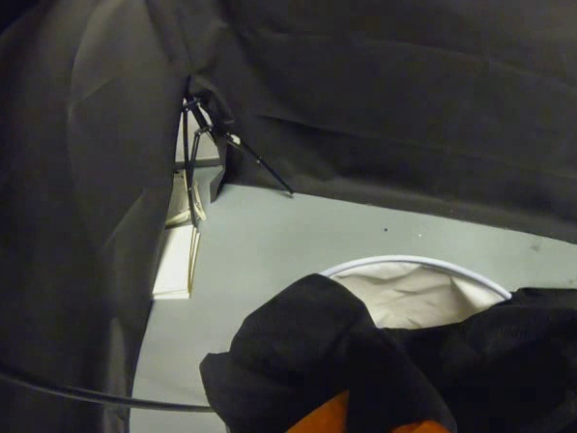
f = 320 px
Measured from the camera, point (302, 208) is ninety-nine centimetres away.
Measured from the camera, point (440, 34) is fifty centimetres away.
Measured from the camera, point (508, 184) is seventy-five centimetres away.
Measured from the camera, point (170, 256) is ninety centimetres away.
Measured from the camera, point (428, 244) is eighty-six centimetres away.
